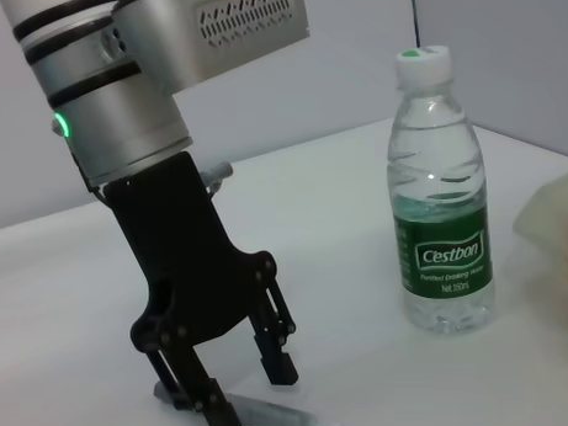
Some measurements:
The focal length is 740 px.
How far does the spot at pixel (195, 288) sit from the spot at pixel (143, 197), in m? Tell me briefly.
The distance from the spot at pixel (143, 197) to the spot at pixel (195, 288) is 0.053 m.
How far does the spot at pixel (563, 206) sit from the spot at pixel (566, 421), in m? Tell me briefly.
The distance from the spot at pixel (566, 421) to the spot at pixel (563, 206) is 0.182 m.
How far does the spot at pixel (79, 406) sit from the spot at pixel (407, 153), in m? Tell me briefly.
The distance from the spot at pixel (407, 153) to the spot at pixel (79, 406) is 0.262 m.
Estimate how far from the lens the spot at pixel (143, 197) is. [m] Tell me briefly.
Relative to the camera, the spot at pixel (143, 197) sits at a depth of 0.360 m.
